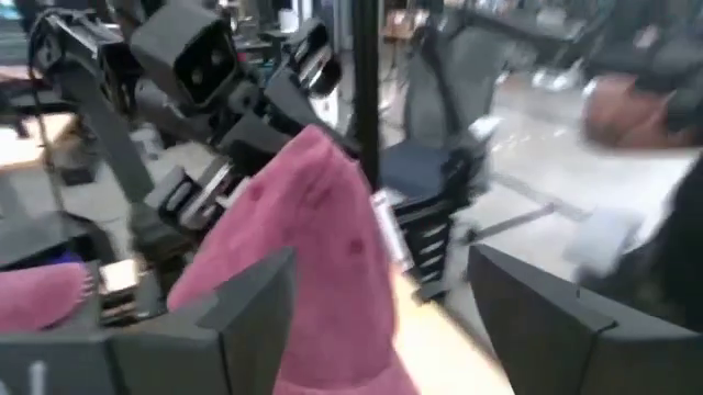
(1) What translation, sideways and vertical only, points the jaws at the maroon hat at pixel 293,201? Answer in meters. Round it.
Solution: Needs 0.04 meters to the left and 0.00 meters up to point at the maroon hat at pixel 293,201.
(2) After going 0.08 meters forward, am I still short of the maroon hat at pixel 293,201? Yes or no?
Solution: No.
